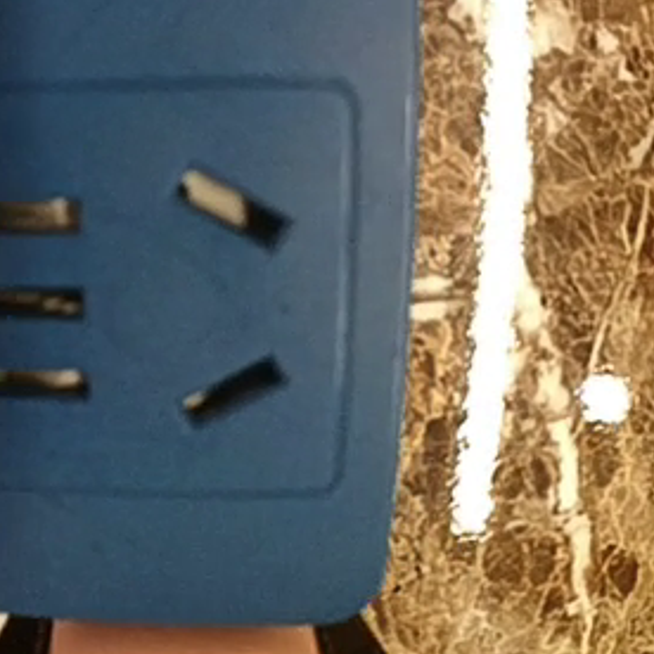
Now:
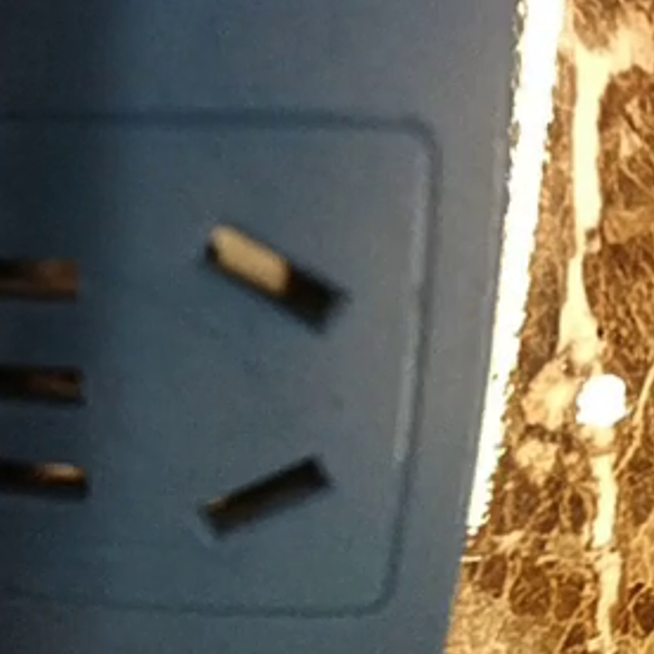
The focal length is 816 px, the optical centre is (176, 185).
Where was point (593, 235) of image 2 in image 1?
[529, 210]
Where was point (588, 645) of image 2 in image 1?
[568, 609]
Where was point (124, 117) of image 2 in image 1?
moved
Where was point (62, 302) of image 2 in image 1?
moved
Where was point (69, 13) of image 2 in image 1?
moved
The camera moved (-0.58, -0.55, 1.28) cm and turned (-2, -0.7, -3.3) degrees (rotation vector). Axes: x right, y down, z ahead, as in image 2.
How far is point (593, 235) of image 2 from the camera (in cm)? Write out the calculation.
Match in image 1: (529, 210)
Lens distortion: too large to triangulate
Depth by eye ≈ 13.3 cm
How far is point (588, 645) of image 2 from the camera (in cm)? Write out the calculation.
Match in image 1: (568, 609)
Lens distortion: too large to triangulate
Depth by eye ≈ 15.3 cm
